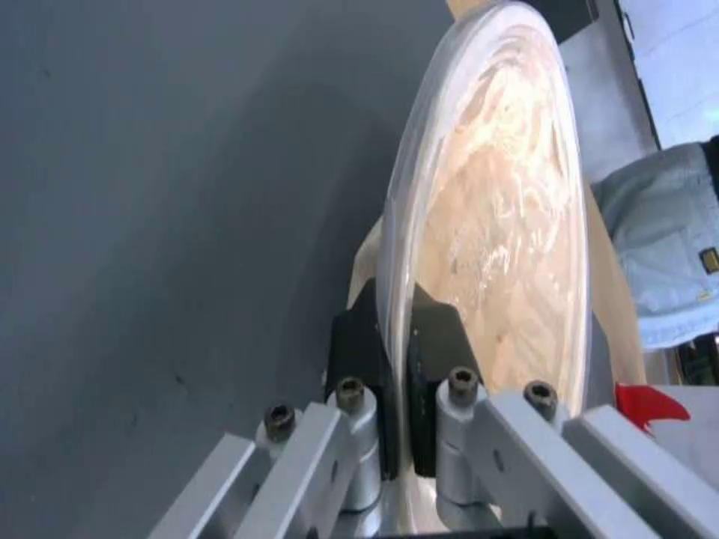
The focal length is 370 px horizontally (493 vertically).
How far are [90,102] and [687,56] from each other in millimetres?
2856

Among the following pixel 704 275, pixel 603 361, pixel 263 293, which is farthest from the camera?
pixel 704 275

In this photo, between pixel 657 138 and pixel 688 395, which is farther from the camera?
pixel 657 138

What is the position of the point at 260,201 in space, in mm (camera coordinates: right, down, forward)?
(-37, -20, 139)

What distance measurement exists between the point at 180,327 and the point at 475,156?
0.150 m

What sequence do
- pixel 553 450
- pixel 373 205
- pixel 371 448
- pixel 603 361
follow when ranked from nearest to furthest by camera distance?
pixel 553 450
pixel 371 448
pixel 373 205
pixel 603 361

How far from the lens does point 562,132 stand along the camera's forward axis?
0.201 m

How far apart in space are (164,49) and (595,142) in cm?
308.6

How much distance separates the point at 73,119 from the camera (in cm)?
9.8

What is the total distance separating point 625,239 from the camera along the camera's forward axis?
36.45 inches

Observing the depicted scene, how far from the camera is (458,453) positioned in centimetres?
9.3

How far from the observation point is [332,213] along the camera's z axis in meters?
0.168

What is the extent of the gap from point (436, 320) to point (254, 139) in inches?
3.37

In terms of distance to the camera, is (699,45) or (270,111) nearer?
(270,111)

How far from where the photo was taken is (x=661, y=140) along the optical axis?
2.277 meters

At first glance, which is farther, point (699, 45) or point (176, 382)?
point (699, 45)

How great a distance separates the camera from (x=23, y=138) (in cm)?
9.1

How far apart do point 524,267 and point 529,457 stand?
0.506 feet

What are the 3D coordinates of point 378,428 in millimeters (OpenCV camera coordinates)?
(6, 32, 99)

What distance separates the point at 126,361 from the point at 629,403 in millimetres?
665

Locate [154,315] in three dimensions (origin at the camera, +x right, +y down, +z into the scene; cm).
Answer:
(-6.1, 1.0, 10.9)

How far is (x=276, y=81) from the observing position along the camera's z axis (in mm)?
154

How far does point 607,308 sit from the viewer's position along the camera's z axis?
1.922ft
